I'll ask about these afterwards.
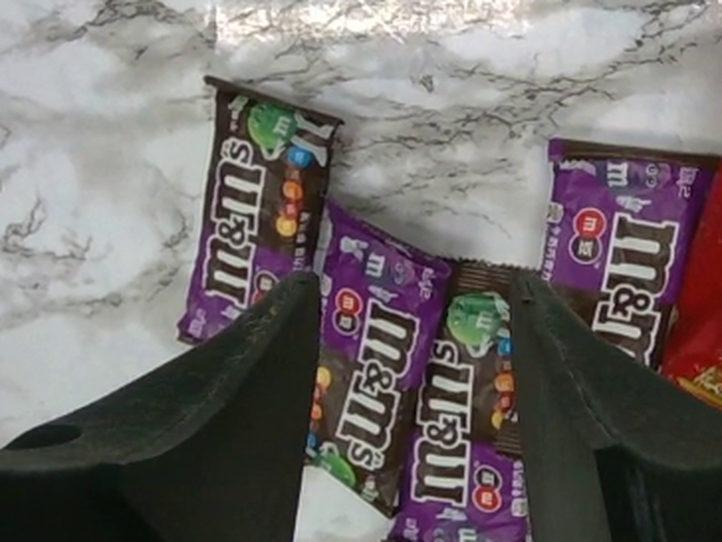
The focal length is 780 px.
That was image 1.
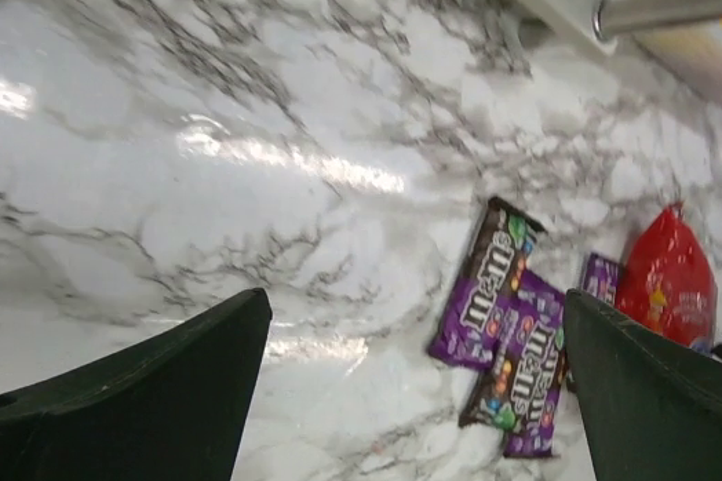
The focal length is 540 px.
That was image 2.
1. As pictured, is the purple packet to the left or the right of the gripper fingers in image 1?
Right.
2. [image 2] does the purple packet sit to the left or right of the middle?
Right.
